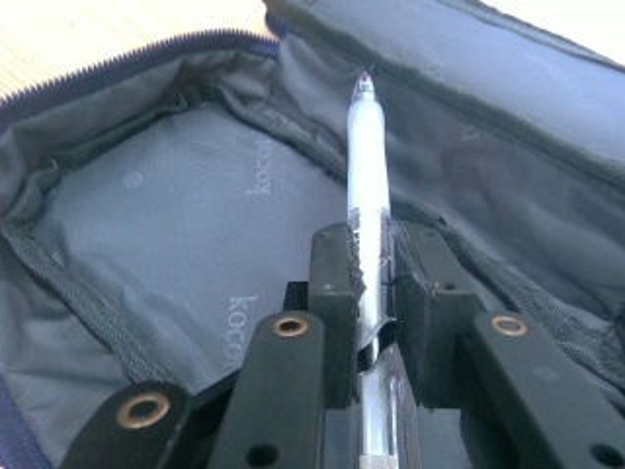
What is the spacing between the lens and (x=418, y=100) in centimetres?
14.3

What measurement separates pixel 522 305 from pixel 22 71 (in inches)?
9.42

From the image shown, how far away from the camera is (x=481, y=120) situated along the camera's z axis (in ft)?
0.43

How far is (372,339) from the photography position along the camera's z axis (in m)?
0.08

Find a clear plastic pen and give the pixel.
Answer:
[368, 186]

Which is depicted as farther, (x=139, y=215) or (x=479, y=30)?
(x=479, y=30)

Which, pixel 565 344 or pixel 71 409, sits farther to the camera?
pixel 565 344

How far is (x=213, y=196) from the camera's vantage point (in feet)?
0.51

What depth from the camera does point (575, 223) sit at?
12.1 centimetres

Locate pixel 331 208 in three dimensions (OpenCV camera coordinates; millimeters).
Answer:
(7, -9, 152)

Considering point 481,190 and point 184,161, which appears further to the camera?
point 184,161

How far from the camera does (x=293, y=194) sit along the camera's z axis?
6.10 inches

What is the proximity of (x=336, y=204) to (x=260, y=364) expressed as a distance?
97 mm

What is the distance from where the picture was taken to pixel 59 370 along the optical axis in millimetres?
109

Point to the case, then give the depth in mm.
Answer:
(166, 206), 152 mm

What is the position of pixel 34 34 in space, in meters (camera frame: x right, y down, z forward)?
(-0.140, -0.101, 0.221)

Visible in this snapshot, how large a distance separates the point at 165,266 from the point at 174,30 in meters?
0.14

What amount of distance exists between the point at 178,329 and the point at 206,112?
91 mm

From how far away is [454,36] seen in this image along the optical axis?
17.0cm
